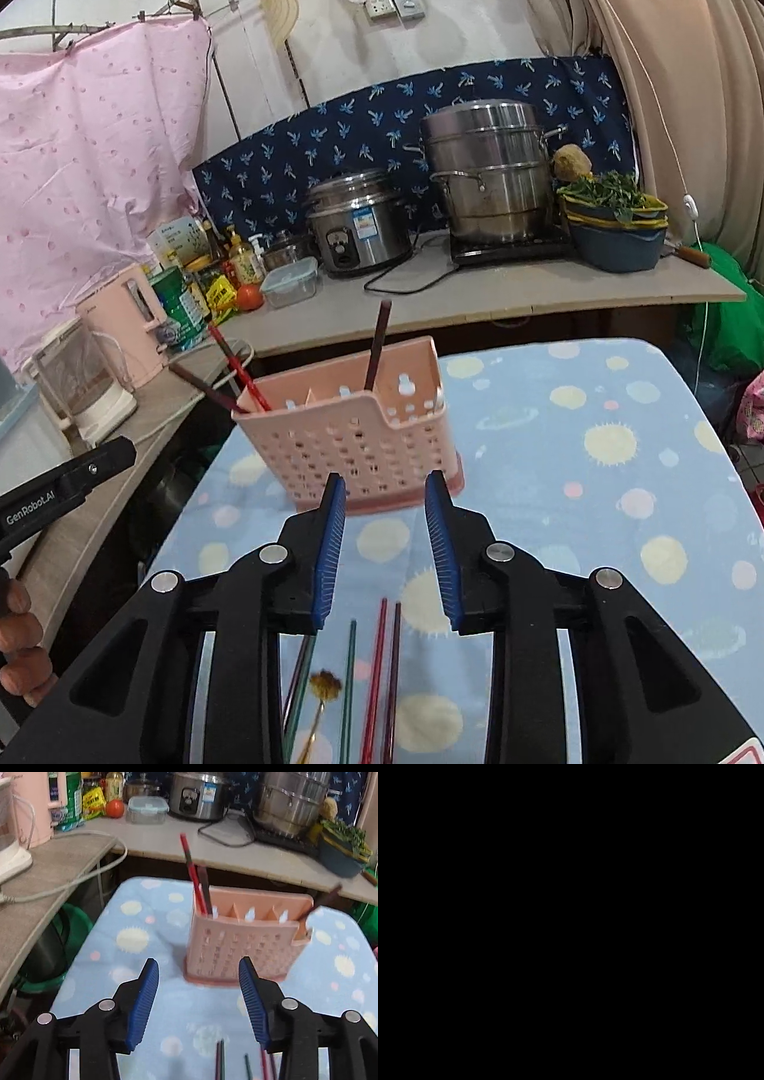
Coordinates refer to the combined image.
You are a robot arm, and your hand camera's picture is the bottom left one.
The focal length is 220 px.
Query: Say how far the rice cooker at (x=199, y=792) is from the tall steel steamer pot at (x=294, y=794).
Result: Close to 352mm.
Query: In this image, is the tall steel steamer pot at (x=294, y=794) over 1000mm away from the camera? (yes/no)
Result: No.
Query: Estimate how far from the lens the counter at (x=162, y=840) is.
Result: Looks like 647mm.
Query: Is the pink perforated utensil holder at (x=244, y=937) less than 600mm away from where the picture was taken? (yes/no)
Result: Yes.
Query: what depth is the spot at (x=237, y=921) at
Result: 256mm.
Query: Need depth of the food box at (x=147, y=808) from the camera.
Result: Roughly 689mm.
